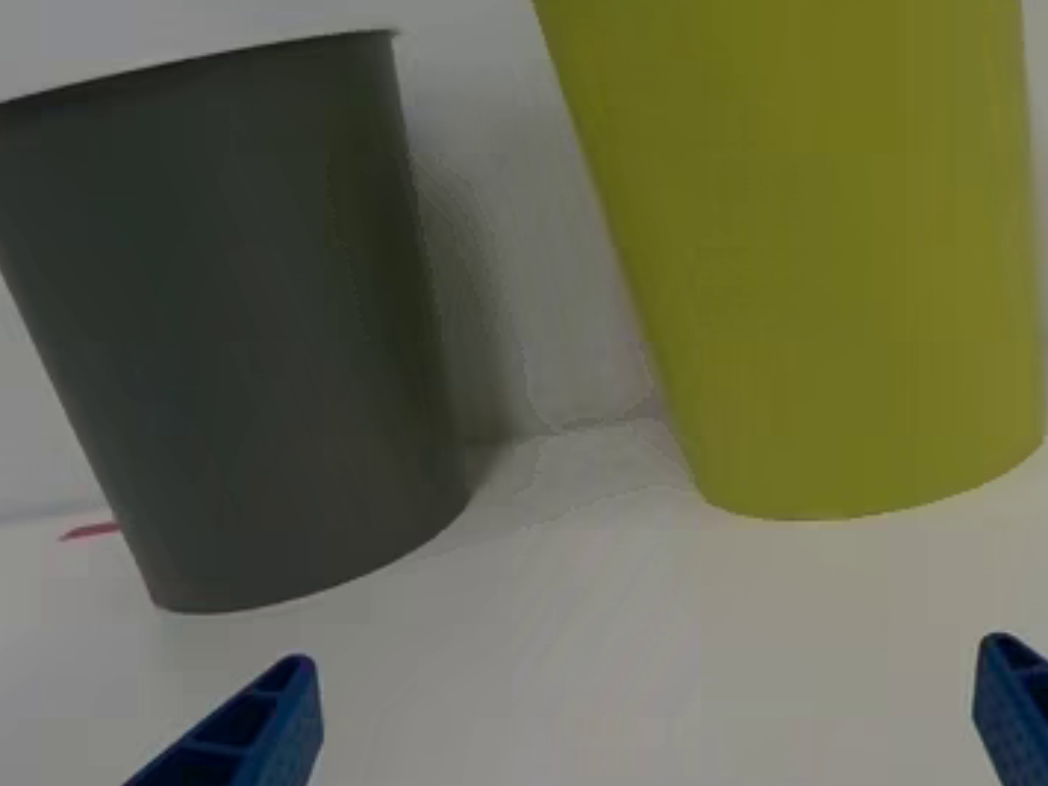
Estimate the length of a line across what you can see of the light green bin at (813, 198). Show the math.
Real span ≈ 17.0 cm
Opposite edges: (617, 252), (1031, 160)
Span in pixels = √((1031 − 617)² + (252 − 160)²) = 424 px
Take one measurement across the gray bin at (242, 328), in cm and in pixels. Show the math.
Real span ≈ 23.0 cm
Opposite edges: (163, 67), (270, 604)
Span in pixels = √((270 − 163)² + (604 − 67)²) = 548 px
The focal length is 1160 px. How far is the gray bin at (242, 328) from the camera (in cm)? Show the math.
Distance = focal length × real span / span in pixels = 1160 × 23.0 / 548 = 48.7 cm
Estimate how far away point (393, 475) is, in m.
0.519
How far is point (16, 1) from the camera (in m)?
0.630
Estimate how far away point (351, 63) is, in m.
0.487
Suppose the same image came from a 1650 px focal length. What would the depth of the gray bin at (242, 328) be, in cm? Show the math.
Distance = focal length × real span / span in pixels = 1650 × 23.0 / 548 = 69.3 cm
